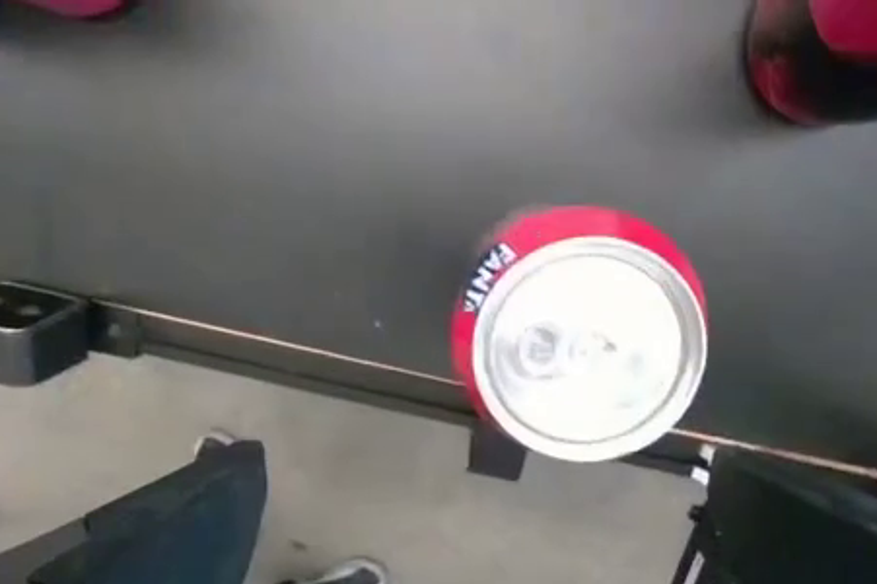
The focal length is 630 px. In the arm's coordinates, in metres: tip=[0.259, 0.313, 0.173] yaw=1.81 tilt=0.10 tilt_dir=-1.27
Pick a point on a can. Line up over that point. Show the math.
Can: pixel (580, 328)
Going straight down, the gripper lands at: (496, 357)
Offset right in the picture ≈ 0.019 m
Offset up in the picture ≈ 0.008 m
Picture right, in the arm's axes = (cos(yaw), sin(yaw)) = (cos(1.81), sin(1.81)) = (-0.237, 0.972)
Picture up, in the arm's axes = (-sin(yaw), cos(yaw)) = (-0.972, -0.237)
Move = offset right × picture right + offset up × picture up = 0.019 × (-0.237, 0.972) + 0.008 × (-0.972, -0.237) = (-0.012, 0.017) m
New position = tip + move = (0.259, 0.313) + (-0.012, 0.017) = (0.247, 0.330) m
Distance to move = √((-0.012)² + 0.017²) = 0.021 m
Lined up already (within 0.02 m)? 0.021 ≥ 0.02, so no
